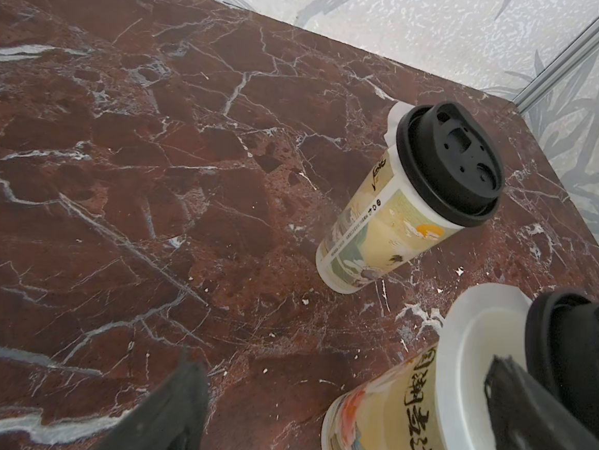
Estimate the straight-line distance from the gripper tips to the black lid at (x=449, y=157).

156 mm

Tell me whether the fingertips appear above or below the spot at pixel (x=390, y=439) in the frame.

above

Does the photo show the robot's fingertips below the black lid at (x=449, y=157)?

yes

